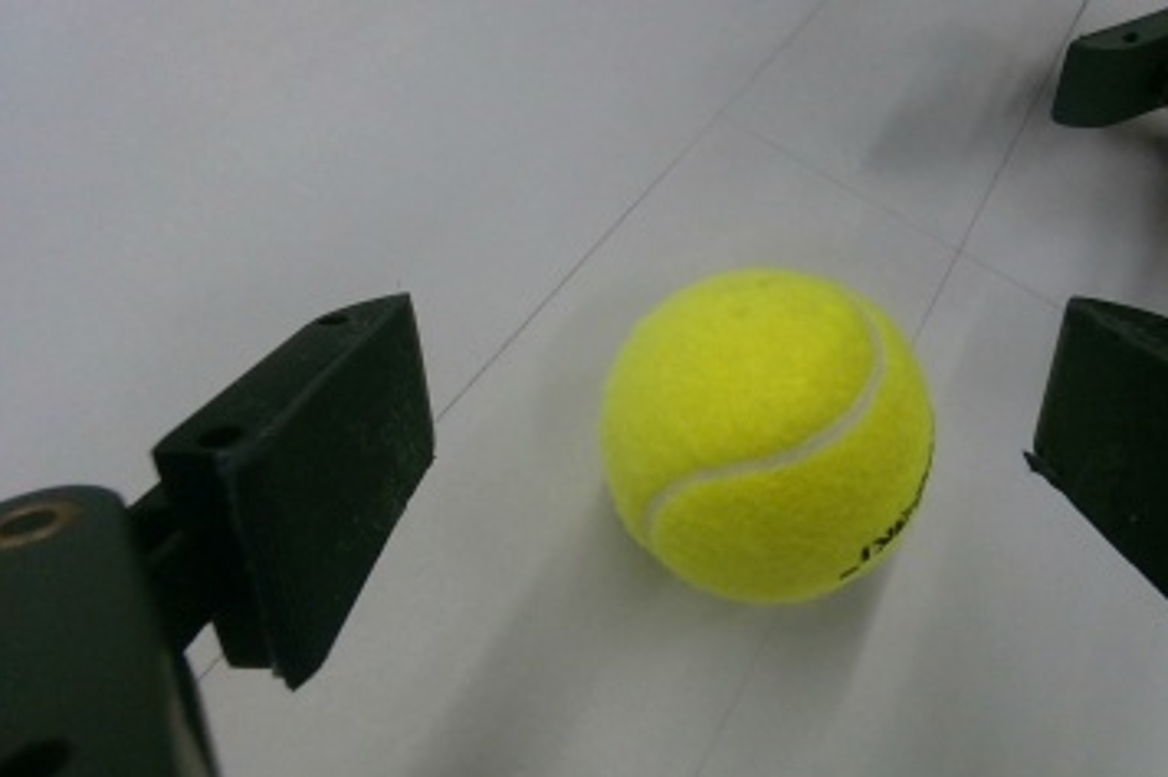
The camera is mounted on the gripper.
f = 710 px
[request] check: width of the tennis ball < 38 mm?
[reply] no
[request] The tennis ball is how far from the camera? [millimetres] No need to be exact. Reply in plain English.
[reply] The image puts the tennis ball at a depth of 117 mm.
